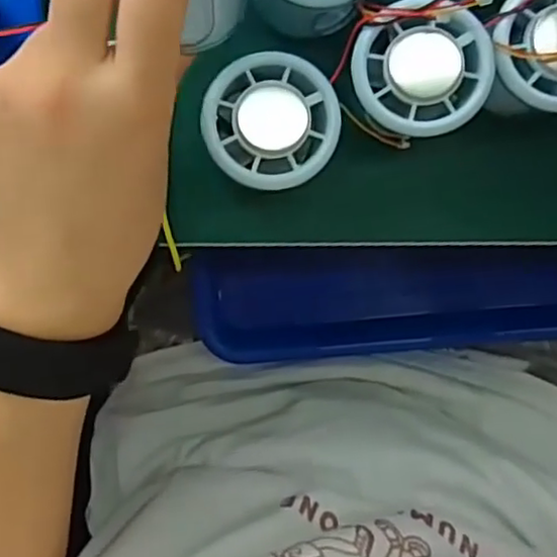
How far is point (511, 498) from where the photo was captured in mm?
420

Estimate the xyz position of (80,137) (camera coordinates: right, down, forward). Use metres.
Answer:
(-0.061, -0.044, 0.193)

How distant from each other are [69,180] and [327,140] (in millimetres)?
116

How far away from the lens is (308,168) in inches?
10.76

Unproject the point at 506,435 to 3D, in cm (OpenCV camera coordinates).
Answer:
(14.5, 9.6, 46.3)

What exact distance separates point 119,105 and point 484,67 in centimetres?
16.0

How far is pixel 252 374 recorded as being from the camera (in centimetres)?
46.6

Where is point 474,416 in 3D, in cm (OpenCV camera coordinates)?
(12.7, 8.6, 46.8)

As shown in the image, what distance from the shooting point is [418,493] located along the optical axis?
401mm

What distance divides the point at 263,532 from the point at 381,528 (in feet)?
0.192

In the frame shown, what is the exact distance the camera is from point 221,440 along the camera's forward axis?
1.418ft

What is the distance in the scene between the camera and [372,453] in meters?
0.411

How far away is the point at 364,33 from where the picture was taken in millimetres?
268

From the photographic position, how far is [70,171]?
0.649ft

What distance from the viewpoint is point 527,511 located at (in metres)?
0.420
